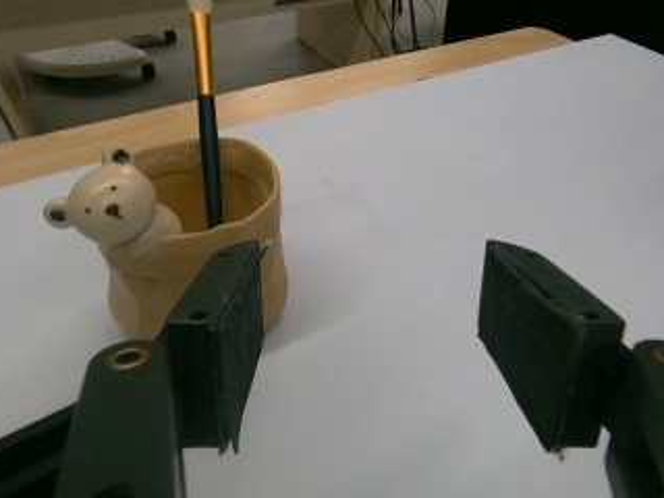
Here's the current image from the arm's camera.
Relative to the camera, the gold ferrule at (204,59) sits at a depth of 19 cm.
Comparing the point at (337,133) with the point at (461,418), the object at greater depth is the point at (337,133).
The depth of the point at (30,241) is 26 cm.
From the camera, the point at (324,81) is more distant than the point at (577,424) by 39 cm.
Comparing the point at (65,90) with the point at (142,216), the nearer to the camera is the point at (142,216).
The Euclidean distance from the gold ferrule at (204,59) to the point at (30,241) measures 16 cm.
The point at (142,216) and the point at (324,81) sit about 36 cm from each other.
